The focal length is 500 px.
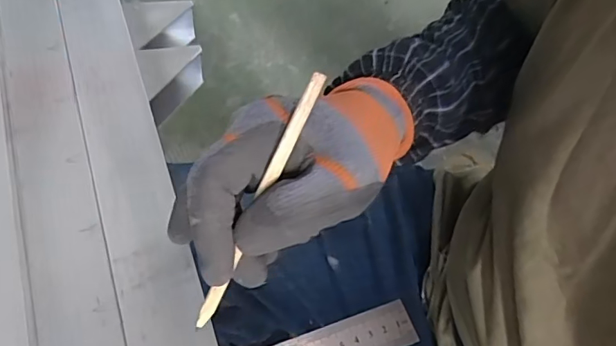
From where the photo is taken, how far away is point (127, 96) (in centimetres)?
38.3

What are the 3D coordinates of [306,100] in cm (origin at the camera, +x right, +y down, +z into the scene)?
(-0.1, -3.5, 24.4)

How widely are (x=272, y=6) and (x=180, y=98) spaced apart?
935 mm

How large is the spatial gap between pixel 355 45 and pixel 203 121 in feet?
1.626

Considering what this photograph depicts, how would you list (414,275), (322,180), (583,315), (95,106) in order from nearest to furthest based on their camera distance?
(322,180) → (583,315) → (95,106) → (414,275)

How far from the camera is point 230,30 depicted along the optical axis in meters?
1.286

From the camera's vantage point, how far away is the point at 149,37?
506 millimetres

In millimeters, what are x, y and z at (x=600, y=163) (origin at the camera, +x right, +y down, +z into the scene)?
(142, -5, 242)

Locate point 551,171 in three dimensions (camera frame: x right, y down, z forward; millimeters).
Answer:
(132, -1, 270)

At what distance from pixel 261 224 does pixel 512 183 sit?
161 millimetres

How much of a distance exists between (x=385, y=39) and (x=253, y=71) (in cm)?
42.6

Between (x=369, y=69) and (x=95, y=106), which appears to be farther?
(x=95, y=106)

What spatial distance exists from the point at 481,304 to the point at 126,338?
9.07 inches

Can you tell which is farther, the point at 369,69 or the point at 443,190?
the point at 443,190

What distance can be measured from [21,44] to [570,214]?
1.370 ft

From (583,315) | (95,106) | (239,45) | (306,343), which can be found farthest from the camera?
(239,45)

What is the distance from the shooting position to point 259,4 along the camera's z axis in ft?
4.512

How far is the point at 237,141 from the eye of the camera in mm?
249

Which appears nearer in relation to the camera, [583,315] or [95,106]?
[583,315]

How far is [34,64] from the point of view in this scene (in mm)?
392

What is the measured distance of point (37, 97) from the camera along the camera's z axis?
0.374m

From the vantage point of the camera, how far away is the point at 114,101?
0.381 metres

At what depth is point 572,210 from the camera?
0.261m
